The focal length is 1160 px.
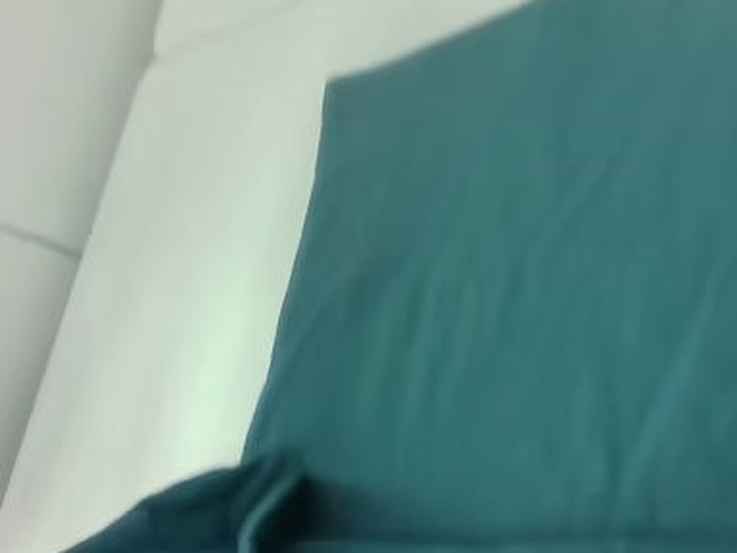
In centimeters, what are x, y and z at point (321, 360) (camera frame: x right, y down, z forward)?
(-2.5, 4.4, 60.9)

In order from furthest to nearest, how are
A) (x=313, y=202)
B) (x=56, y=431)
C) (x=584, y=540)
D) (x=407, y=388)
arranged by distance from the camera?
(x=56, y=431)
(x=313, y=202)
(x=407, y=388)
(x=584, y=540)

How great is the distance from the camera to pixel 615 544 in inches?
16.23

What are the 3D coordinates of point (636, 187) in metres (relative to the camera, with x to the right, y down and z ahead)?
(0.109, -0.036, 0.470)

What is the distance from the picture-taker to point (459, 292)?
538mm

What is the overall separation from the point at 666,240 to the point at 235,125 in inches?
16.60

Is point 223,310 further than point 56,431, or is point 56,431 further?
point 56,431

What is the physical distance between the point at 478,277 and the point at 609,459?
0.128m

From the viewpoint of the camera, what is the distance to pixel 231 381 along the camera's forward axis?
68.7cm

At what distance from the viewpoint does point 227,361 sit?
69.9 cm

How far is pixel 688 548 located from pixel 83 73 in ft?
2.430

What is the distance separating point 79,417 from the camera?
0.849 m

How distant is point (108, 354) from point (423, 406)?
0.381 m

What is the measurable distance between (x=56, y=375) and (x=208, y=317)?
0.751 ft

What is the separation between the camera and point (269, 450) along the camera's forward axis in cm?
61.9

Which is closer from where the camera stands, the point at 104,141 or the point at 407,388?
the point at 407,388

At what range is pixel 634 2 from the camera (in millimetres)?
510

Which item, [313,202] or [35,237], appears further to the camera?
[35,237]

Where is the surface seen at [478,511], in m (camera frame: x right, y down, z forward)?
(0.046, 0.098, 0.476)

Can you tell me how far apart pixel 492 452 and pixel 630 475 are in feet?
0.253

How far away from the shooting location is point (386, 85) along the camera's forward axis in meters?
0.655

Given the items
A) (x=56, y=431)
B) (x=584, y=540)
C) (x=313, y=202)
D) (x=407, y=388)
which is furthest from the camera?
(x=56, y=431)

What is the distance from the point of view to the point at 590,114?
1.667 ft
